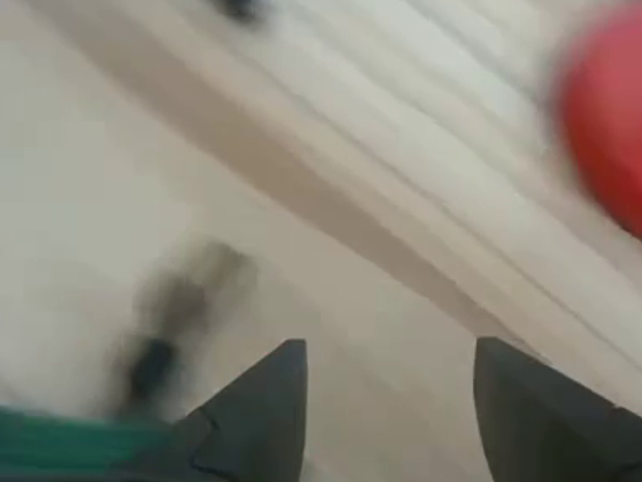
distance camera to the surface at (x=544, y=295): 9.5 inches.
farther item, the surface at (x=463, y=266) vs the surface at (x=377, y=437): The surface at (x=463, y=266).
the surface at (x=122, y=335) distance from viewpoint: 7.9 inches.
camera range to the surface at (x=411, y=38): 11.2 inches.
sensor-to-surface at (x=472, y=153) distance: 10.4 inches.
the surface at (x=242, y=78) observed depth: 10.0 inches.
